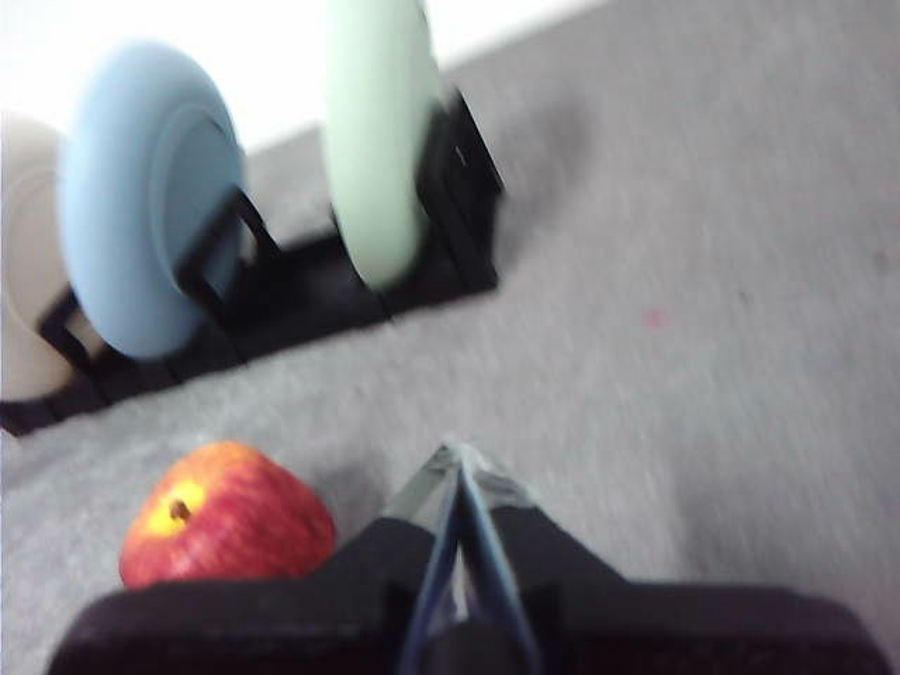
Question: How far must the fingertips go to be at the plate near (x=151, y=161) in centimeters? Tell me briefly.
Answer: Approximately 29.2 cm.

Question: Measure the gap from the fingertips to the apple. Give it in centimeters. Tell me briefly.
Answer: It's 12.7 cm.

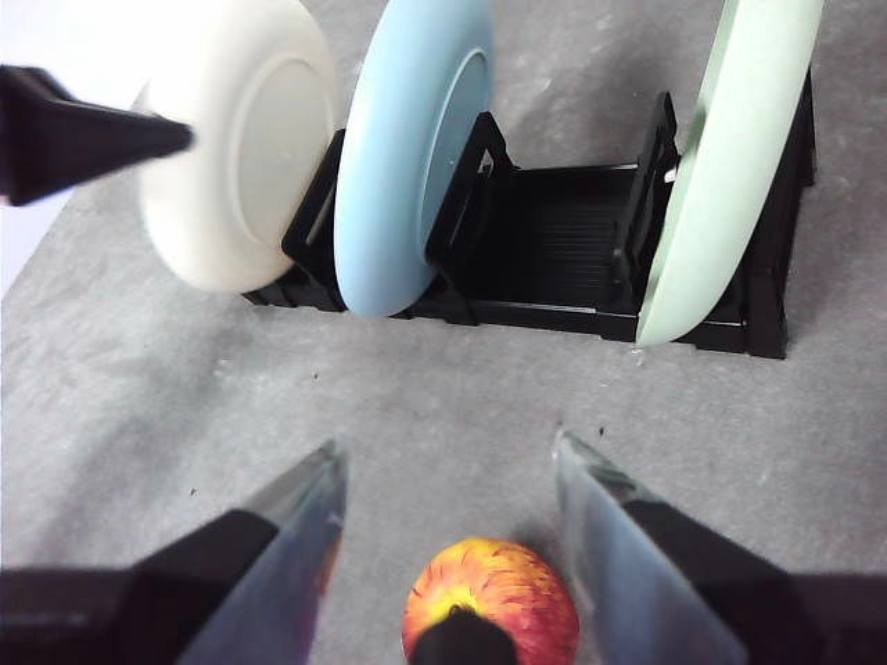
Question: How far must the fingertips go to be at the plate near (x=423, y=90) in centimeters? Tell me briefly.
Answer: Approximately 19.3 cm.

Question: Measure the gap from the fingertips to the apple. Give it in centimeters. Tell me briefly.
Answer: It's 14.6 cm.

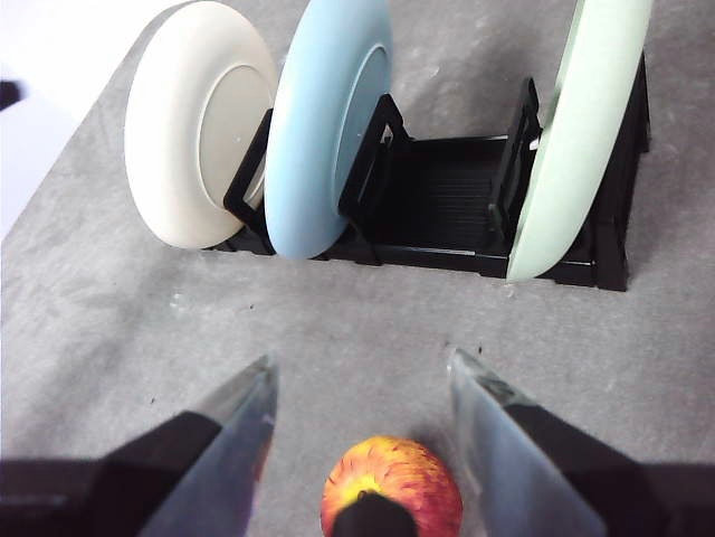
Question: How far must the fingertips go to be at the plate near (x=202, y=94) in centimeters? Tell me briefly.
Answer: Approximately 30.9 cm.

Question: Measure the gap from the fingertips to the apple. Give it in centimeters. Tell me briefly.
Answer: It's 14.7 cm.

